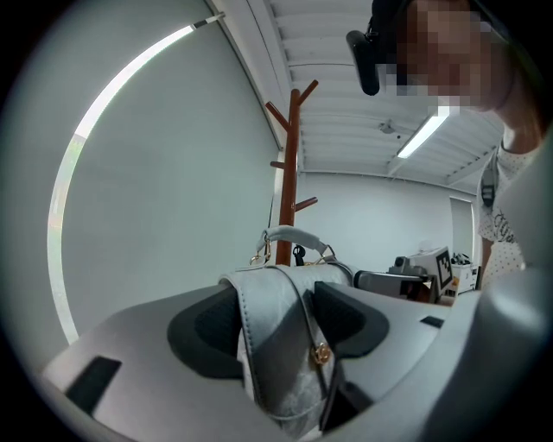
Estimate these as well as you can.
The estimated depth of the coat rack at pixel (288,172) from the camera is 0.278 m.
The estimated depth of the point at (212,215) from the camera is 0.698 m.
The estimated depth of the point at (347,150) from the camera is 2.178 m.
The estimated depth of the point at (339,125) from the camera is 1.632 m.
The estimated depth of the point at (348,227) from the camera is 2.529 m.
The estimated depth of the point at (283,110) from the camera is 1.270 m.
